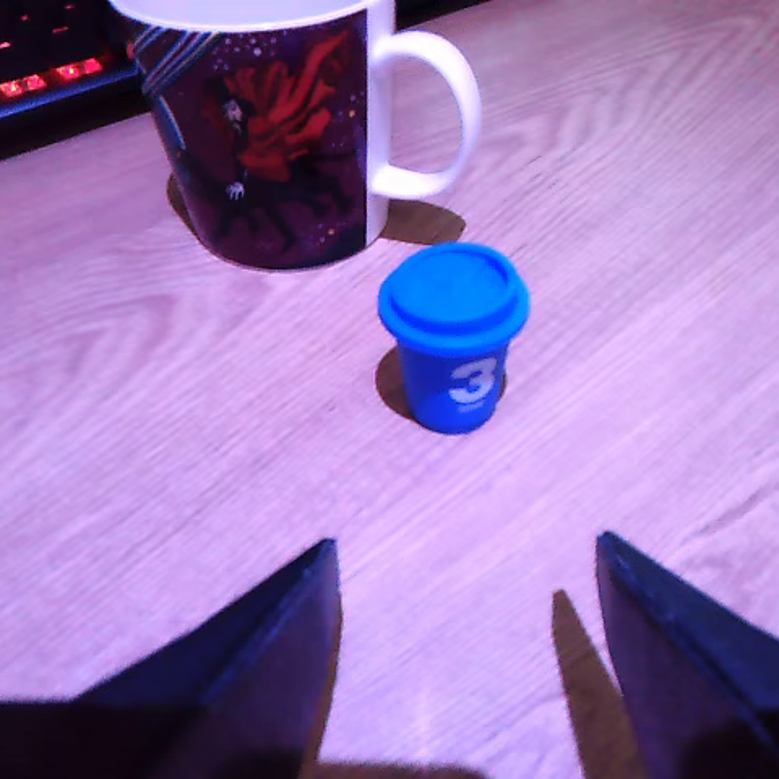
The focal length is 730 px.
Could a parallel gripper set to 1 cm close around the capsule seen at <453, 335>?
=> no
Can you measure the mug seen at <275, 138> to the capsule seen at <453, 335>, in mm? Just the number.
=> 89
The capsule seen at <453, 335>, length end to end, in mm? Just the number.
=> 47
